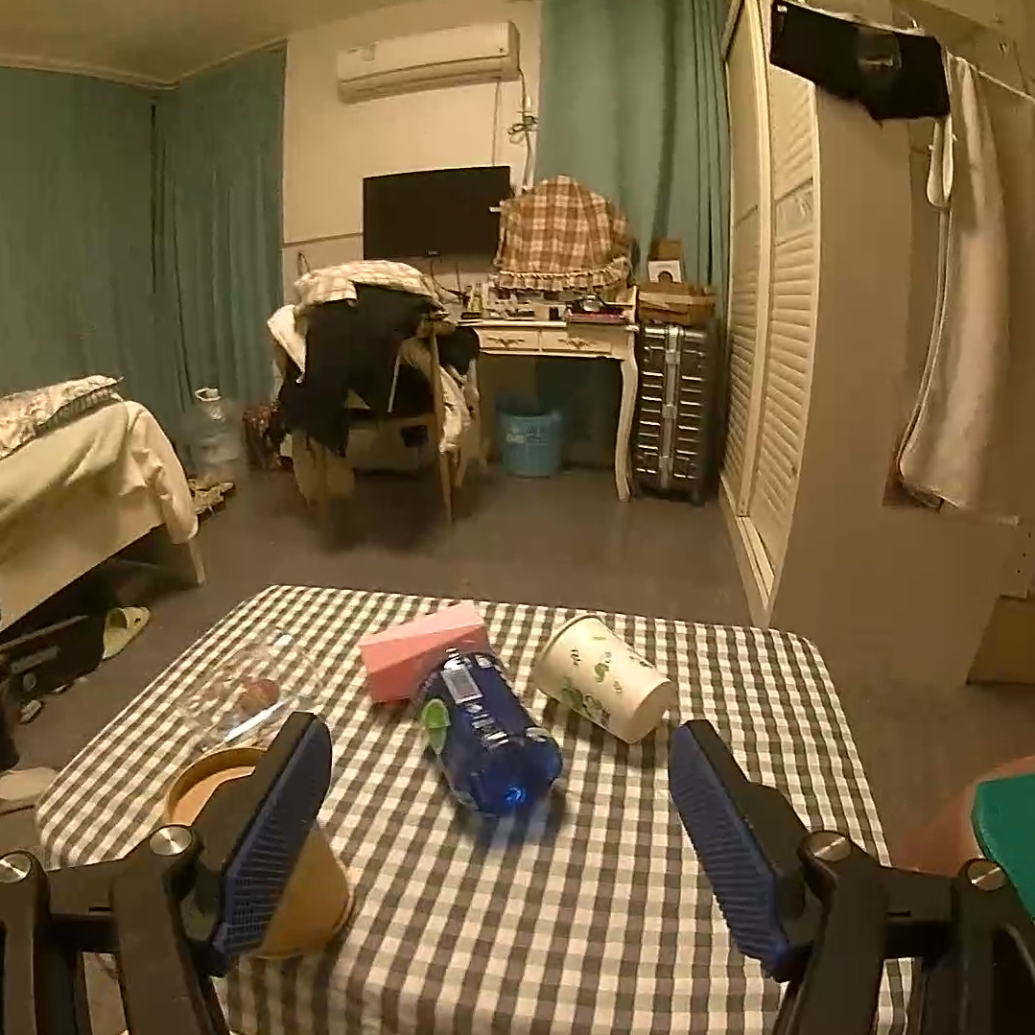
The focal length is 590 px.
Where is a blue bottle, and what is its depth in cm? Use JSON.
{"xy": [499, 763], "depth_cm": 31.9}
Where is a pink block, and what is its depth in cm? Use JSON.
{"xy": [397, 654], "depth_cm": 42.3}
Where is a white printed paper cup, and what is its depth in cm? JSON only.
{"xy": [584, 663], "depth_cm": 39.6}
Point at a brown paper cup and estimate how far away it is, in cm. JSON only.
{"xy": [312, 914], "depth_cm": 24.6}
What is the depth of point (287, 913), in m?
0.236
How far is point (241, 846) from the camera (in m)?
0.073
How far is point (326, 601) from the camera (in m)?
0.586
